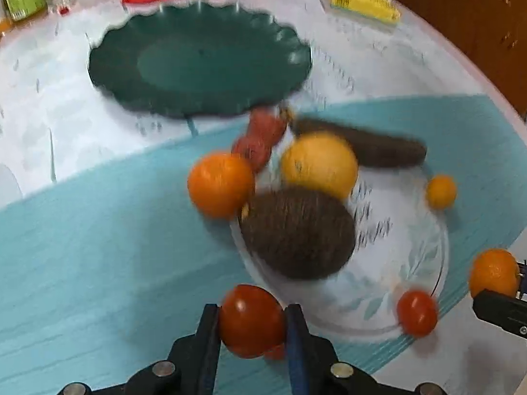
If I poke the yellow tissue pack on its right side, will it slide toward the centre of the photo?
yes
Would the yellow tissue pack need a longer hook than the dark avocado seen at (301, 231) to pull it in to the camera?
yes
If each half of the frame held a separate inventory, which half's inventory, right or left, would be missing the yellow tissue pack?
left
